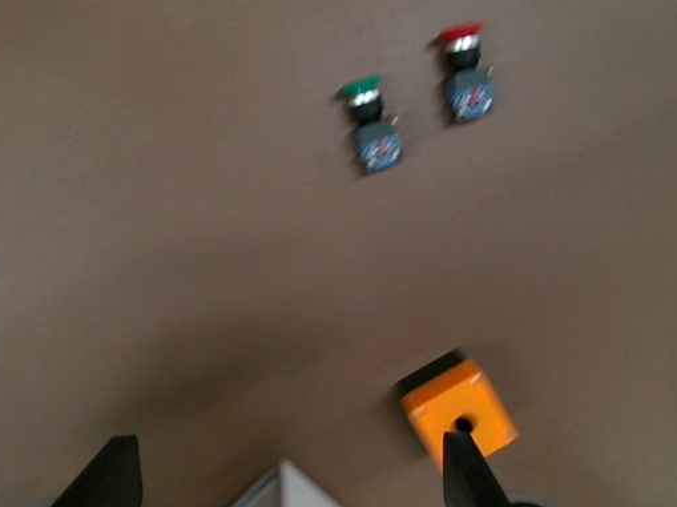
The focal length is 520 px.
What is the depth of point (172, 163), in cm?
46.6
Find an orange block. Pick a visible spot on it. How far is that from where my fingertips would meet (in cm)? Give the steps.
Where the fingertips would meet: pixel (292, 442), depth: about 16.4 cm
Orange block: pixel (448, 395), depth: about 46.3 cm
Forward = object depth - fingertip depth = 46.3 - 16.4 = 29.9 cm
Right of the fingertips: about 12.1 cm
Down from the fingertips: about 6.7 cm
Straight-line distance = sqrt(forward^2 + right^2 + down^2) = sqrt(29.9^2 + 12.1^2 + 6.7^2) = 32.9 cm
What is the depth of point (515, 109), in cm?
48.1
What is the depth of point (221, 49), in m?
0.45
